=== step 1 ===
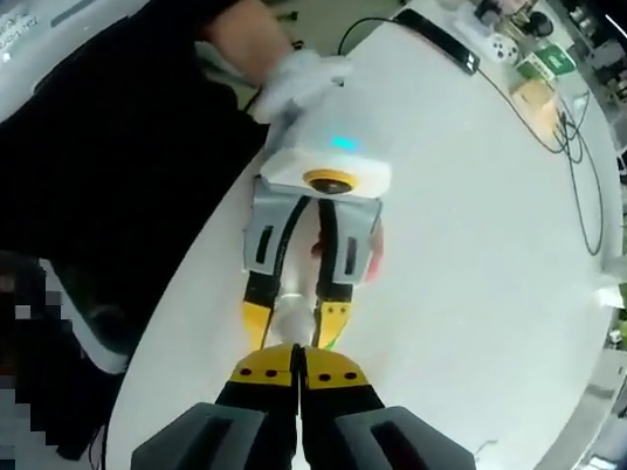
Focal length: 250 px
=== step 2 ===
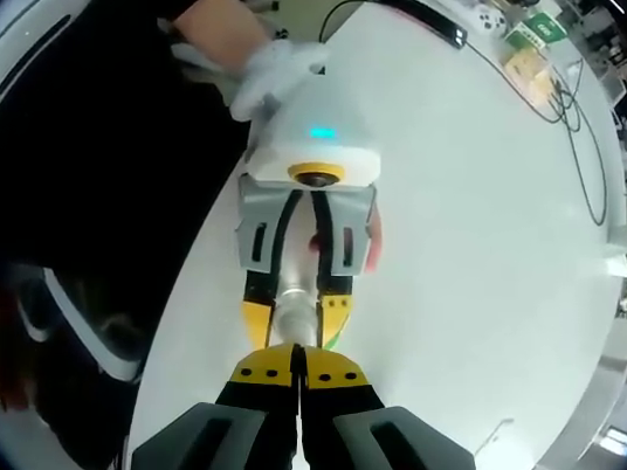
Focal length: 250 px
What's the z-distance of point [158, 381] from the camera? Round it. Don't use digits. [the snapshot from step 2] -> eight inches
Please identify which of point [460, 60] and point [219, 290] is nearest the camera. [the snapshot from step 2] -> point [219, 290]
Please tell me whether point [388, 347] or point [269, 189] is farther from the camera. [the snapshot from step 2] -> point [388, 347]
